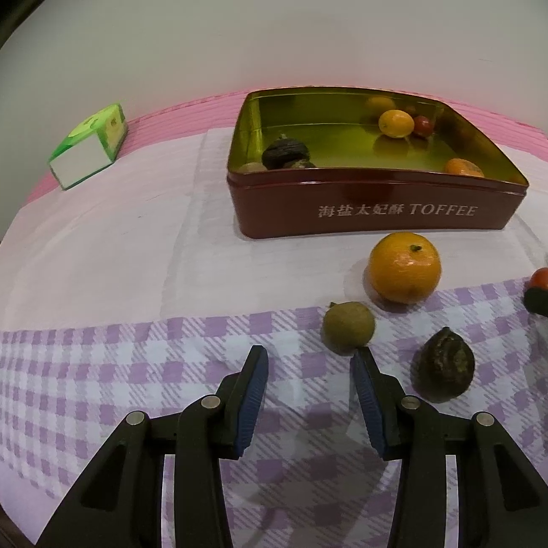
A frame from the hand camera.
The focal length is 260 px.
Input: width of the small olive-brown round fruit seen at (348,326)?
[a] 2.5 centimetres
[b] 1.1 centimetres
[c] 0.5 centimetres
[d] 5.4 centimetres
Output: a
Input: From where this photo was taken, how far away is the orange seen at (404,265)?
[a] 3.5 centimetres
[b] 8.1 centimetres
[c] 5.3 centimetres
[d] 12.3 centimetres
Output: d
